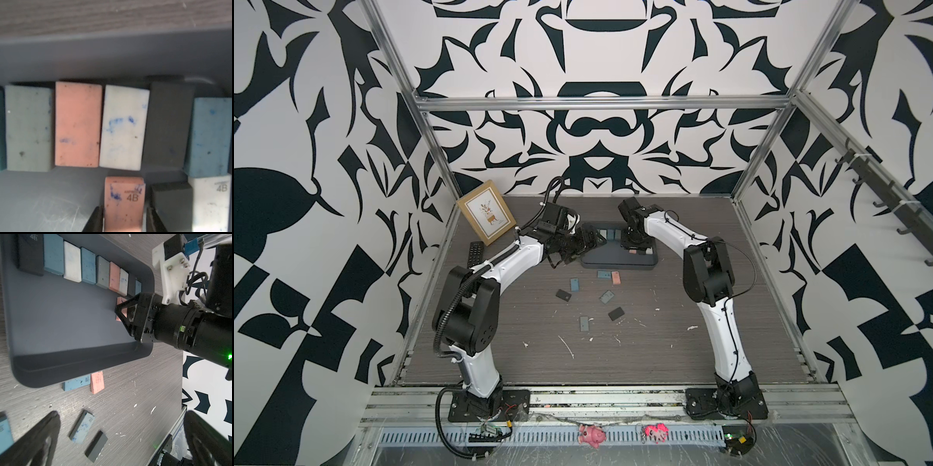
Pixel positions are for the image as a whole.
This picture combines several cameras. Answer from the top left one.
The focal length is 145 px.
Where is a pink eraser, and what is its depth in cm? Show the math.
Position in the image: (122, 222)
Opposite edges: (104, 214), (143, 215)
Apparent size = sqrt((143 - 104)^2 + (215 - 214)^2) = 39 px
Physical size: about 2.2 cm
Distance = focal length * physical size / apparent size = 145 * 2.2 / 39 = 8.2 cm
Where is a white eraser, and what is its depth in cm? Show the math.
Position in the image: (210, 208)
Opposite edges: (192, 210), (229, 208)
Apparent size = sqrt((229 - 192)^2 + (210 - 208)^2) = 37 px
Physical size: about 2.3 cm
Distance = focal length * physical size / apparent size = 145 * 2.3 / 37 = 9.0 cm
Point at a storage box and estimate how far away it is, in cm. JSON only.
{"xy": [5, 213], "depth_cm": 9.7}
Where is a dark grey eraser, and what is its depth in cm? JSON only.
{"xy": [172, 202], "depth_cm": 8.9}
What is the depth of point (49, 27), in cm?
8.4
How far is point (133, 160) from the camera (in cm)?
8.4
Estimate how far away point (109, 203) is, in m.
0.083
